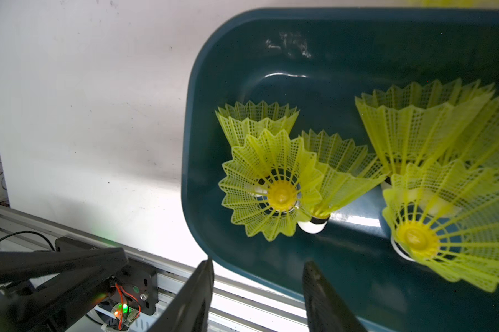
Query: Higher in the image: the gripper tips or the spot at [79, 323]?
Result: the gripper tips
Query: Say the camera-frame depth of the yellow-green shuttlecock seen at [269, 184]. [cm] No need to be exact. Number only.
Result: 15
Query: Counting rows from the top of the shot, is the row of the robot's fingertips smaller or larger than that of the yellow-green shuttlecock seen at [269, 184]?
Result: larger
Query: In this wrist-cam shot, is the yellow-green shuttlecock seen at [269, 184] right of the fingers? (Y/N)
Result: Y
